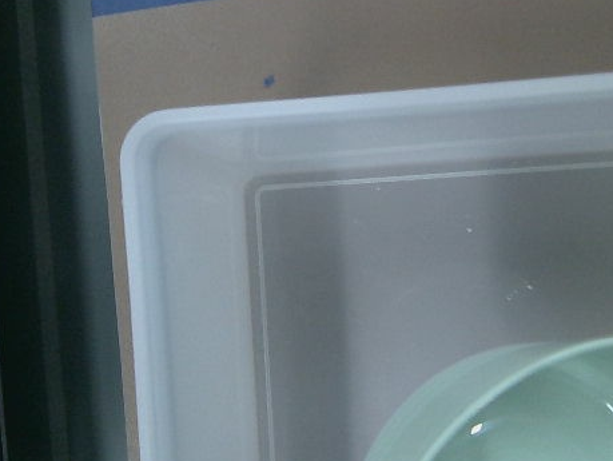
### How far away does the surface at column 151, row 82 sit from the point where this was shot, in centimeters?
about 28.4 centimeters

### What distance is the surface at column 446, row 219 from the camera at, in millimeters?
about 264 millimeters

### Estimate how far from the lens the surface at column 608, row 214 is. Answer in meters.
about 0.255 meters

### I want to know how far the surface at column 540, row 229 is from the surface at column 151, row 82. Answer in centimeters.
about 18.3 centimeters

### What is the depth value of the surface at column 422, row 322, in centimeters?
about 26.6 centimeters

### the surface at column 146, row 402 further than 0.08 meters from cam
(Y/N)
Y

